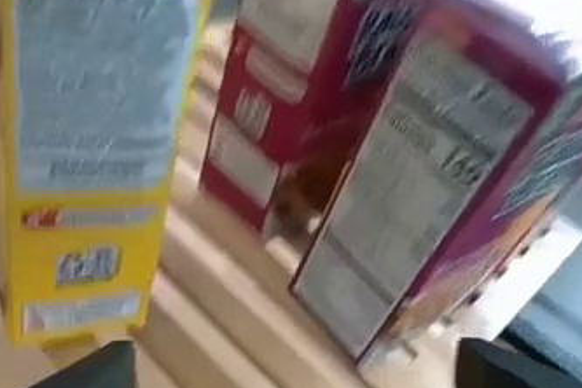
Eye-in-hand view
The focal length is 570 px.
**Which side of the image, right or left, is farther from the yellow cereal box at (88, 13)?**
right

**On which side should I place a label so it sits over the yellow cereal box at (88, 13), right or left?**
left

